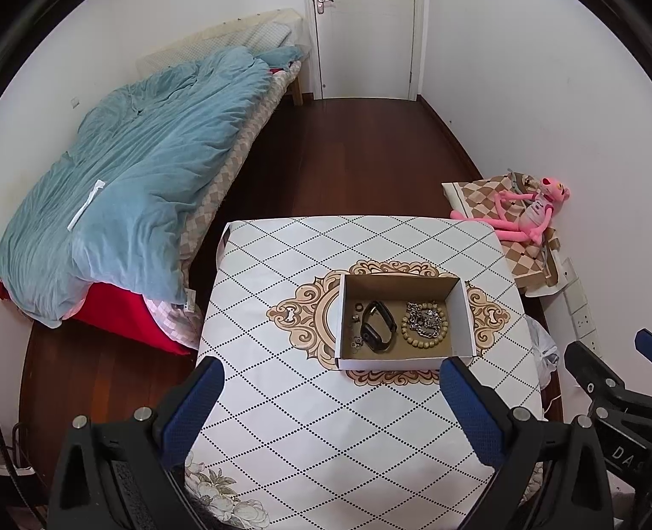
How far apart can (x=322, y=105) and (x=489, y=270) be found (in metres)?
2.097

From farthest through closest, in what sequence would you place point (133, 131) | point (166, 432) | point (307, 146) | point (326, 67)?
point (326, 67) > point (307, 146) > point (133, 131) > point (166, 432)

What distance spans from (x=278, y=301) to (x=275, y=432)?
0.208m

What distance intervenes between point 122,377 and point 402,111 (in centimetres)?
252.9

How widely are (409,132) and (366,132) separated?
0.317 metres

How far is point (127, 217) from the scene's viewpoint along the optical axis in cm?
38.7

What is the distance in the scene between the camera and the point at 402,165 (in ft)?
4.530

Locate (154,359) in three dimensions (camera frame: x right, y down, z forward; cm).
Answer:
(-68.3, 35.9, 82.5)

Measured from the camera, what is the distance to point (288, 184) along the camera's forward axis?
1316mm

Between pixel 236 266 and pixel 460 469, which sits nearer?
pixel 460 469

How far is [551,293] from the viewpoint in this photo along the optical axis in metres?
0.638

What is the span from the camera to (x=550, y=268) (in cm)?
65.7

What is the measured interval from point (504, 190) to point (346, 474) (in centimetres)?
98.2

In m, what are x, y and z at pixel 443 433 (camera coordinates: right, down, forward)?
(0.166, 0.234, 0.286)

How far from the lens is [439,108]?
161.0 cm

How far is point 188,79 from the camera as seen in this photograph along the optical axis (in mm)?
1218

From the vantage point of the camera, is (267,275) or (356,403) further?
(267,275)

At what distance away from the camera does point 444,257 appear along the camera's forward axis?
456 millimetres

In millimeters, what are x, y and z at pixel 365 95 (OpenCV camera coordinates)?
(356, -1559, 2031)

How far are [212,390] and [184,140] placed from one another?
695 millimetres

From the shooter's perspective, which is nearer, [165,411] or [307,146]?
[165,411]

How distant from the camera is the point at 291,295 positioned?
1.415 feet

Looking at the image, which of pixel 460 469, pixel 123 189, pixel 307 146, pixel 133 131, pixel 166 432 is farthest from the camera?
pixel 307 146
